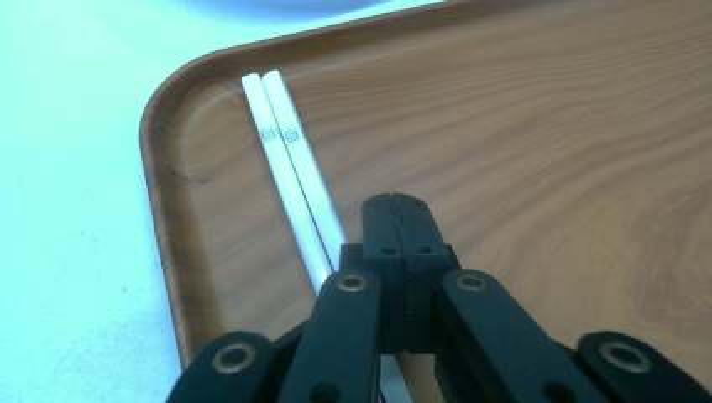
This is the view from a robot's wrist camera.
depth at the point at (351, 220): 115 mm
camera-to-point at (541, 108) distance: 146 mm
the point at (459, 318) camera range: 62 mm
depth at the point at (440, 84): 147 mm
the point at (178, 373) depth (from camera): 97 mm
